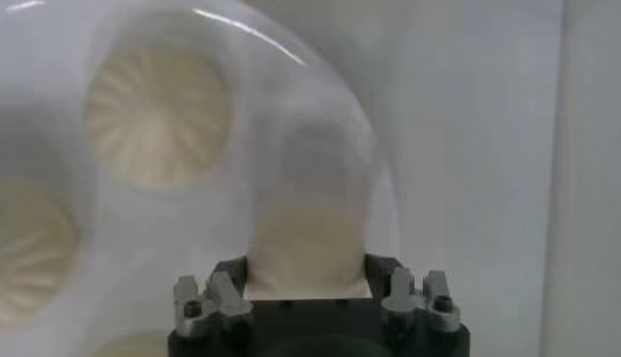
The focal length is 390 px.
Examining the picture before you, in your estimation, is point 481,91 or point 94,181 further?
point 481,91

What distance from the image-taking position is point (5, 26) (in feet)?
0.620

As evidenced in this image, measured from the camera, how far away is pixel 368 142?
0.255 m

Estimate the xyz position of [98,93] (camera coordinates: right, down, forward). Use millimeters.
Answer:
(-119, -47, 210)

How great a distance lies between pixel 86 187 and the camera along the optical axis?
8.53 inches

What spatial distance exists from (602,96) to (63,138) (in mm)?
387

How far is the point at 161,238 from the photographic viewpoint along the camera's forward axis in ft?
0.762

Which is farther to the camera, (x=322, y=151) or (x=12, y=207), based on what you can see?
(x=322, y=151)

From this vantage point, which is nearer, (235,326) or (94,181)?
(235,326)

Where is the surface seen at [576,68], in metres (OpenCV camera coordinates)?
(0.222, -0.092, 0.327)

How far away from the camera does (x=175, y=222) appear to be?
23.4 centimetres

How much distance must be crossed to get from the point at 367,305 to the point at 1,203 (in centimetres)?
18.8

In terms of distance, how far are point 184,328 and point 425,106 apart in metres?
0.232

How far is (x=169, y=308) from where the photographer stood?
0.770 ft

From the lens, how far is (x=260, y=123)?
24.5cm

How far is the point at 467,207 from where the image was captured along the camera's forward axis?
1.012 feet

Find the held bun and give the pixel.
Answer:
(309, 235)

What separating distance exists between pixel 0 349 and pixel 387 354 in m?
0.213
